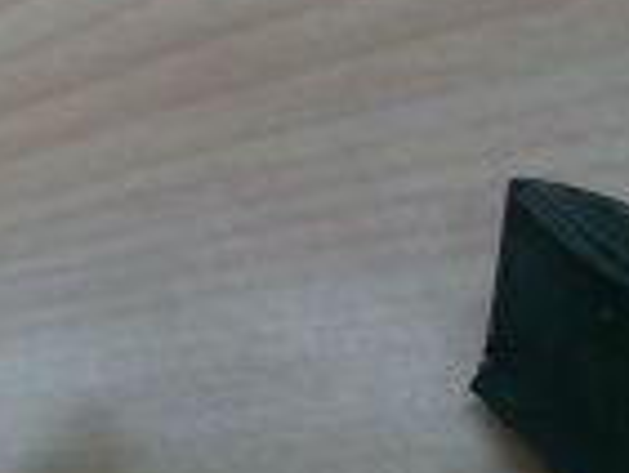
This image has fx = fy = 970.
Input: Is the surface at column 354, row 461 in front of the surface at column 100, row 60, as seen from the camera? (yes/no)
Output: Yes.
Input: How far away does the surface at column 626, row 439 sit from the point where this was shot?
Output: ~79 millimetres.
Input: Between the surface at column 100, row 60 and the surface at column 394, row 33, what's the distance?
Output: ~42 millimetres.
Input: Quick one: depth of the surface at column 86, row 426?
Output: ~118 millimetres.
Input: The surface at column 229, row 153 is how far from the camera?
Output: ~131 millimetres.
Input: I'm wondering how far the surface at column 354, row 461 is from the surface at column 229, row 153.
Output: ~43 millimetres.
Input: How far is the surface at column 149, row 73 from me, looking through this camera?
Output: ~138 millimetres.
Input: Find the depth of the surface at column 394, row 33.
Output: ~135 millimetres.
